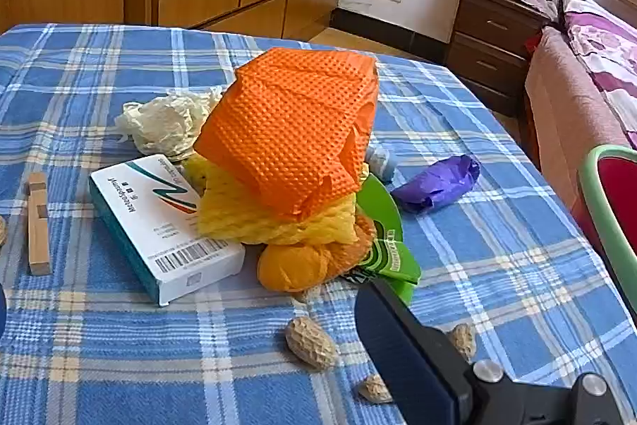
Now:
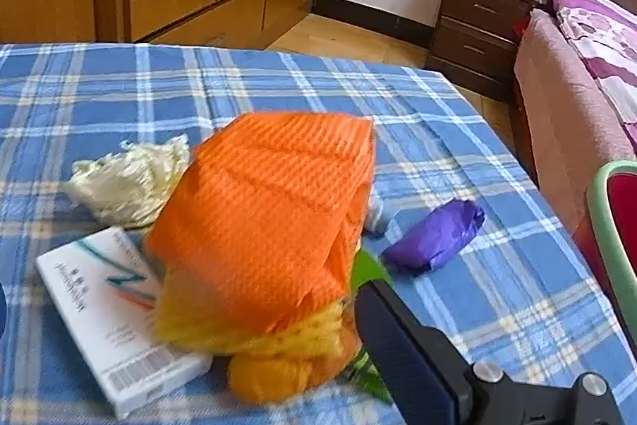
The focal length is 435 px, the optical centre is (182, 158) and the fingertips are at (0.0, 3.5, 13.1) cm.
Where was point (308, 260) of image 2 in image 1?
[326, 148]
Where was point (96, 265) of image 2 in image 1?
[143, 180]
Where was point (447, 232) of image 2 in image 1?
[446, 179]
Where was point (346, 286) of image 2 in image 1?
[357, 185]
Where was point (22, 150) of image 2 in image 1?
[71, 104]
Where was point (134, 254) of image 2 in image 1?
[176, 174]
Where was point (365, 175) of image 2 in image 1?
[370, 96]
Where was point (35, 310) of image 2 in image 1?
[85, 221]
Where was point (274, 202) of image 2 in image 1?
[299, 105]
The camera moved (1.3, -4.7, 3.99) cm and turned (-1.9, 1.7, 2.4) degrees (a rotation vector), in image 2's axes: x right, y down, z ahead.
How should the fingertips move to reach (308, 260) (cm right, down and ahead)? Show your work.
Match in image 1: (326, 148)
Lens distortion: small
Corrected for the turn = (326, 148) rotated by (1.9, -1.7, -2.4) degrees = (311, 128)
Shift in y = 128 - 260 = -132 px
Pixels from centre = 128 - 158 = -30 px
Depth = (focal length · move down - pixels from centre · move ahead) / shift = (435 · (-4.7) - (-30) · 3.99) / (-132) = (-2044.5 - (-119.7)) / (-132) = -1924.8 / (-132) = 14.6 cm
Right of the camera ≈ 4.4 cm
Down from the camera ≈ 3.6 cm
From the fingertips = (right, down, depth) - fingertips = (4.4, 3.6, 14.6) - (0.0, 3.5, 13.1) = (4.4, 0.1, 1.5) cm
Would the fingertips close on that exact spot? maybe
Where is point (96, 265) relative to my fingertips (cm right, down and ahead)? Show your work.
Match in image 1: (143, 180)
Lens distortion: small
Corrected for the turn = (143, 180) rotated by (1.9, -1.7, -2.4) degrees = (131, 167)
Shift in y = 167 - 265 = -98 px
Pixels from centre = 167 - 158 = 9 px
Depth = (focal length · move down - pixels from centre · move ahead) / shift = (435 · (-4.7) - 9 · 3.99) / (-98) = (-2044.5 - 35.91) / (-98) = -2080.41 / (-98) = 21.2 cm
Right of the camera ≈ -4.4 cm
Down from the camera ≈ 5.4 cm
From the fingertips = (right, down, depth) - fingertips = (-4.4, 5.4, 21.2) - (0.0, 3.5, 13.1) = (-4.4, 1.9, 8.1) cm
Would the fingertips close on that exact spot? no
